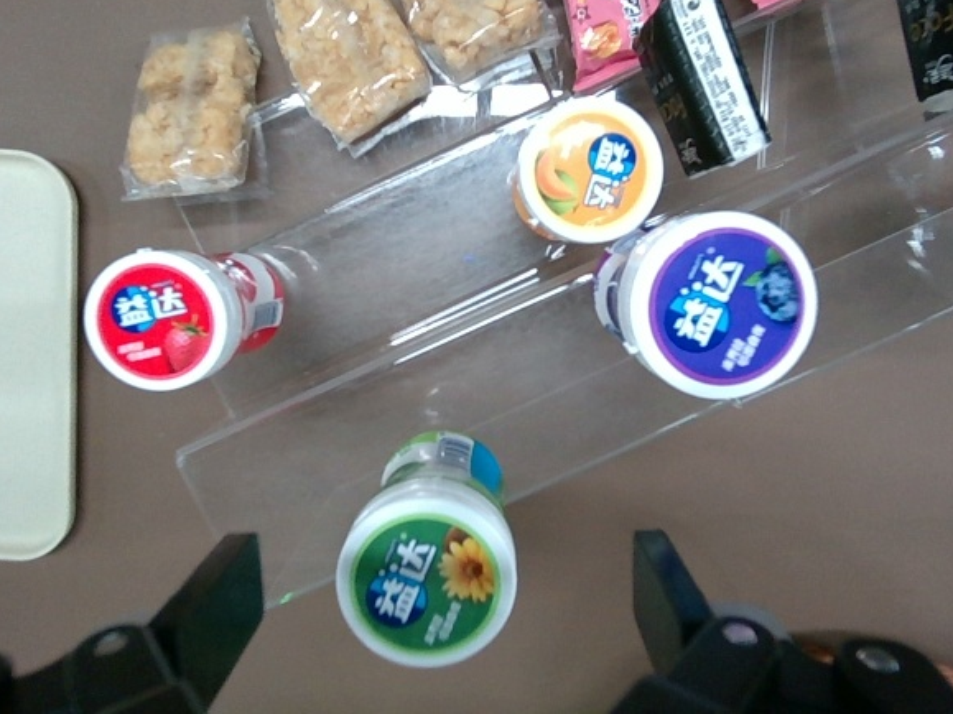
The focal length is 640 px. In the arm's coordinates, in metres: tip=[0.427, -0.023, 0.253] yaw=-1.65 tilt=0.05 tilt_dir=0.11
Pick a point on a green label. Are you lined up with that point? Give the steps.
Green label: pixel (428, 571)
Spot straight below the gripper: (462, 486)
Gap right in the image ≈ -0.010 m
Gap up in the image ≈ -0.024 m
Image right, in the arm's axes = (cos(yaw), sin(yaw)) = (cos(-1.65), sin(-1.65)) = (-0.079, -0.997)
Image up, in the arm's axes = (-sin(yaw), cos(yaw)) = (0.997, -0.079)
Move = gap right × image right + gap up × image up = -0.010 × (-0.079, -0.997) + (-0.024) × (0.997, -0.079) = (-0.023, 0.012) m
Target = tip + move = (0.427, -0.023) + (-0.023, 0.012) = (0.404, -0.011) m
Distance to move = √((-0.023)² + 0.012²) = 0.026 m
Lined up (within 0.02 m)? 0.026 ≥ 0.02, so no
